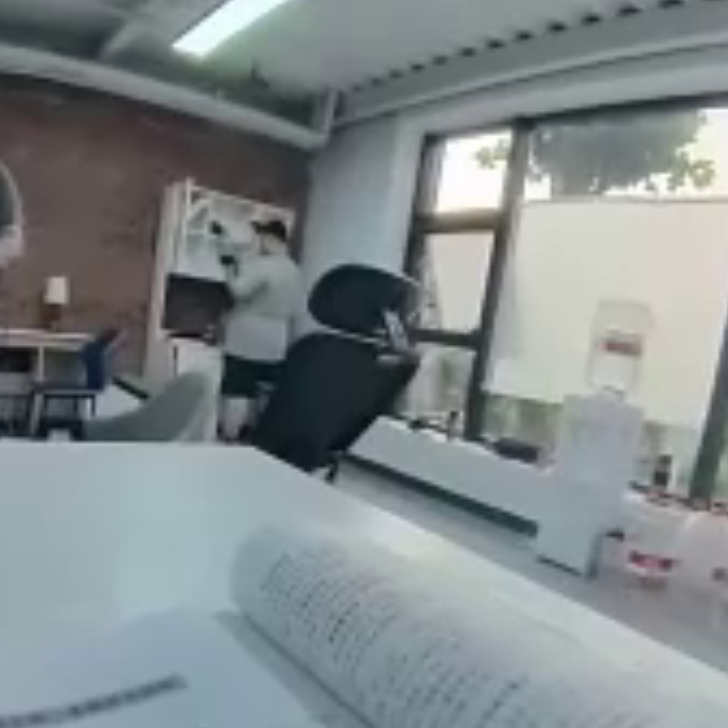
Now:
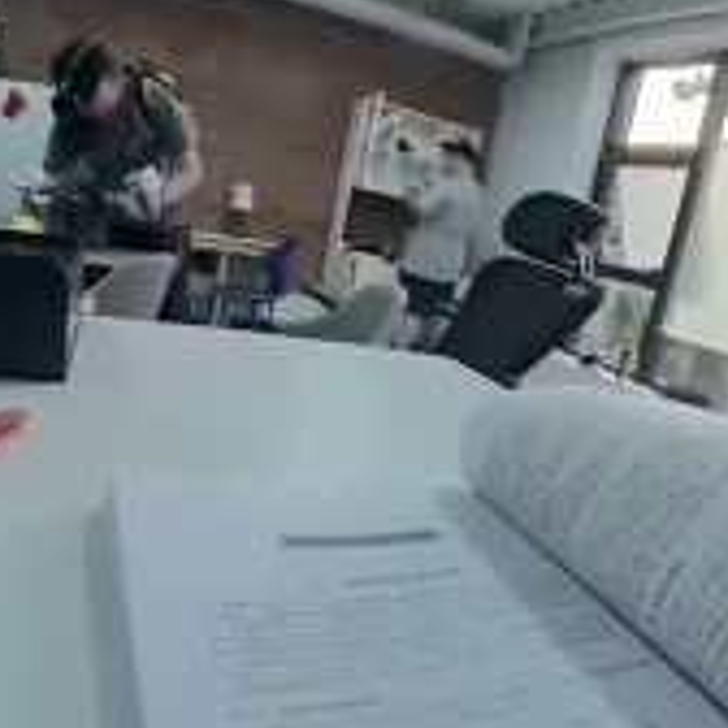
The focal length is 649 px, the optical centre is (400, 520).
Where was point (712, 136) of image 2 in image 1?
[515, 198]
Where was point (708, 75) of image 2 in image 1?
[506, 141]
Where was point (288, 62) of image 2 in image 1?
[98, 151]
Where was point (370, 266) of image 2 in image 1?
[191, 351]
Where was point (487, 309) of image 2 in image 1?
[304, 387]
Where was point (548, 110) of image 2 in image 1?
[356, 185]
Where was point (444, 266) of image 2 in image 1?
[264, 346]
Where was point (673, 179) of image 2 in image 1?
[481, 243]
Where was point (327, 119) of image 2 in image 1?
[140, 206]
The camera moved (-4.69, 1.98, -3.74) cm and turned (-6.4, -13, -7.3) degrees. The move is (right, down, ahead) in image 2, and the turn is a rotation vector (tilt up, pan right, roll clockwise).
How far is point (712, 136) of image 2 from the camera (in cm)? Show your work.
Same point in image 1: (515, 198)
Lens distortion: too large to triangulate
Estimated depth ≈ 337.5 cm
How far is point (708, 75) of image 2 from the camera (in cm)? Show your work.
Same point in image 1: (506, 141)
Lens distortion: too large to triangulate
Estimated depth ≈ 335.8 cm
